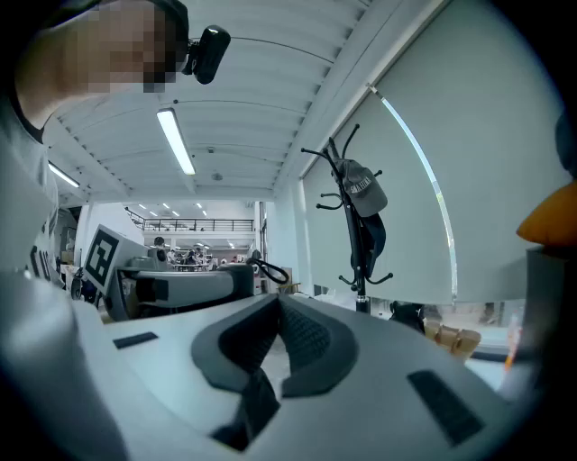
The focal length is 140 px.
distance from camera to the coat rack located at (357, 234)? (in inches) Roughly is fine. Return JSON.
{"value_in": 20}
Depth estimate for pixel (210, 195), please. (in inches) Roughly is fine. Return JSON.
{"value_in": 108}
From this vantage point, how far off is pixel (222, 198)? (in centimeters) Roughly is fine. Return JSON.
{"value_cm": 284}
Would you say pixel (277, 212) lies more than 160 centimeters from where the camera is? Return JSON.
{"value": true}
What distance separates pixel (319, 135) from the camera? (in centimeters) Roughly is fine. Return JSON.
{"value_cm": 153}
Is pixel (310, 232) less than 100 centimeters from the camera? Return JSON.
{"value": false}
